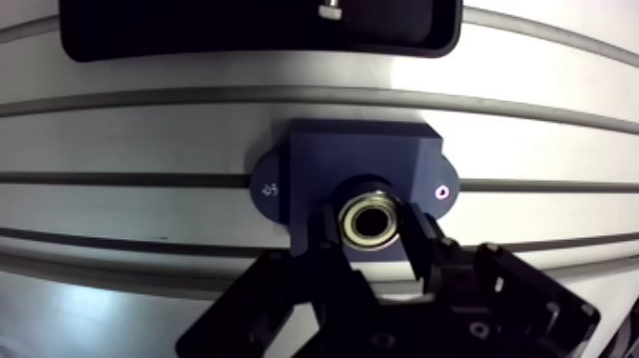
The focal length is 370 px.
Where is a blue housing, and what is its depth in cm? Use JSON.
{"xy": [323, 157], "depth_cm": 17.3}
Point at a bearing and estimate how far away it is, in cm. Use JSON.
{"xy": [371, 218], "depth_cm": 17.5}
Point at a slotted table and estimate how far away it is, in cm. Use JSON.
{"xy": [542, 143], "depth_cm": 19.5}
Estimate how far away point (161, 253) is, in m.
0.228
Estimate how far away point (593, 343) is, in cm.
28.0
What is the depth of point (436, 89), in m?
0.181
